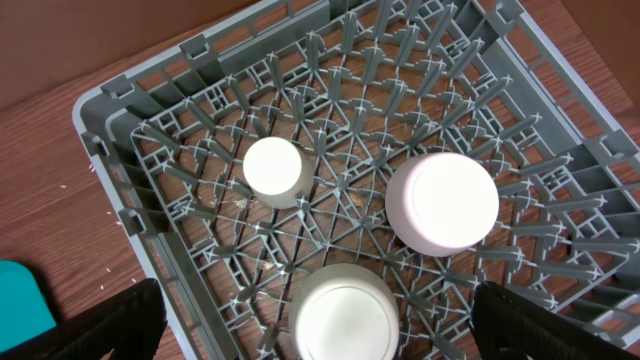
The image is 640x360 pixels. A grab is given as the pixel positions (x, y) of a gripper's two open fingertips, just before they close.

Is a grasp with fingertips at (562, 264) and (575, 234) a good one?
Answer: No

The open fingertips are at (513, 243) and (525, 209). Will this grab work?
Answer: No

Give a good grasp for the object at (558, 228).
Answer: [[532, 246], [546, 217]]

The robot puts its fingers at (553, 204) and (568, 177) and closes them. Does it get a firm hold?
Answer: No

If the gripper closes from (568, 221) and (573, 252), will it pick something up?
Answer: No

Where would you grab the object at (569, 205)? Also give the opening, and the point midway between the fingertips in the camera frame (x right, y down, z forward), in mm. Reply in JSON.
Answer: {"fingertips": [[572, 189], [580, 219]], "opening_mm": 36, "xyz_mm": [298, 29, 369]}

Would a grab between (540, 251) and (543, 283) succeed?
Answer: No

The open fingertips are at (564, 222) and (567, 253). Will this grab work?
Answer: No

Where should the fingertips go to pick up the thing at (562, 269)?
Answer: [[561, 253], [563, 285]]

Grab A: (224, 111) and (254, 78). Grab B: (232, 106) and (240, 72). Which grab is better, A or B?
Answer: A

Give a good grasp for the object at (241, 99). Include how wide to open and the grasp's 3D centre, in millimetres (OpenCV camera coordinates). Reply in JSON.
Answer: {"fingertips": [[229, 103], [250, 87]], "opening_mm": 34, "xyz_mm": [-99, -107, 415]}

